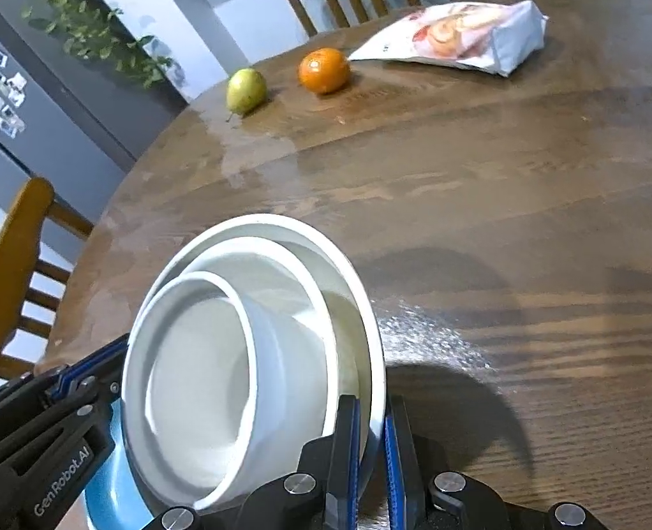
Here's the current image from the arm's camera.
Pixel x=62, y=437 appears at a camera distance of 10.1 cm.
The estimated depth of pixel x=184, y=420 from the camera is 15.5 cm.
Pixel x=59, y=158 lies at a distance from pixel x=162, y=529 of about 150.8 cm.
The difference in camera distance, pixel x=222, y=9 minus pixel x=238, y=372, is 110.3 cm.
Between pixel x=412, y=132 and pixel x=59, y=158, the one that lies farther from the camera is pixel x=59, y=158.
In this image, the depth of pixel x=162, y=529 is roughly 5.9 cm.
